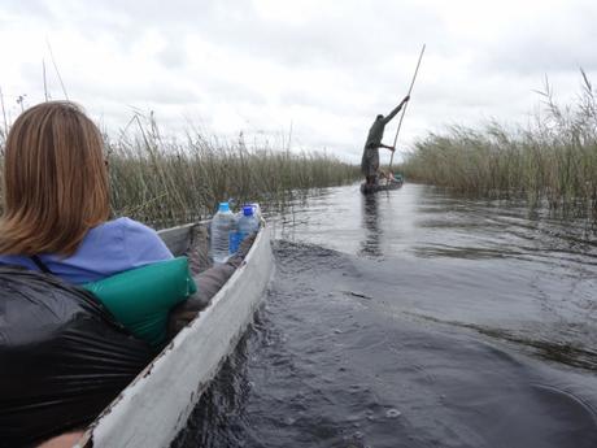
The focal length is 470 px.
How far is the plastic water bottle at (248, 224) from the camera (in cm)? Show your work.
Edge pixels: (245, 205), (251, 235)
Actual size ≈ 31.9 cm
Size in the image = sqrt((251 - 245)^2 + (235 - 205)^2) = 31 px
Depth = focal length * actual size / size in the image = 470 * 31.9 / 31 = 483.6 cm
